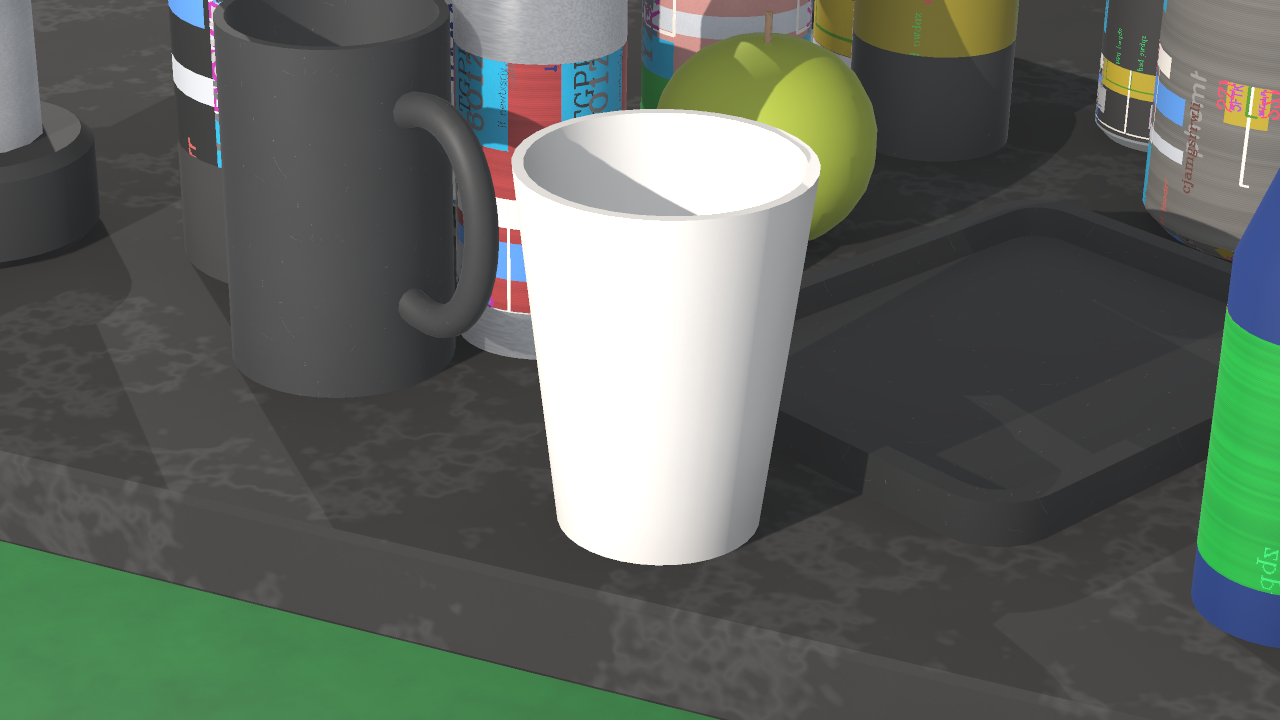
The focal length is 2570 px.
What is the distance between the camera and the mug located at (x=347, y=194), in cm? Roughly is fine. Tell me briefly.
=> 73 cm from the camera.
I'm wondering how far the point at (x=596, y=383) is from the cup located at (x=662, y=320). Answer in cm. Roughly is fine. Tell me briefly.
=> Looks like 3 cm.
Please tell me whether the cup located at (x=662, y=320) or the point at (x=987, y=119) is farther from the camera. Tell me briefly.
=> the point at (x=987, y=119)
How far back from the point at (x=598, y=181) is the point at (x=703, y=25) along the optical axis, in cm? Roughly is fine. Tell me briefly.
=> 19 cm, approximately.
